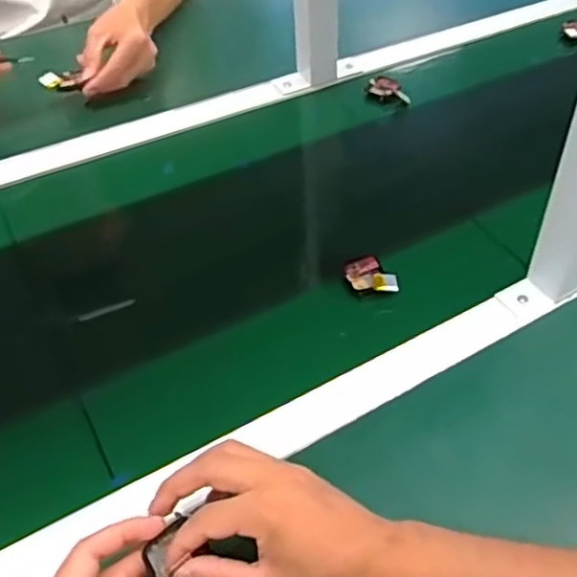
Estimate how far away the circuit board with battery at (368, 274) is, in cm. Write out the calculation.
Opposite edges: (344, 276), (396, 276)
True size ≈ 4.9 cm
Size in pixels = 396 - 344 = 52 px
Focal length ≈ 670 px
Depth = focal length · true size / size in pixels = 670 · 4.9 / 52 = 63.1 cm
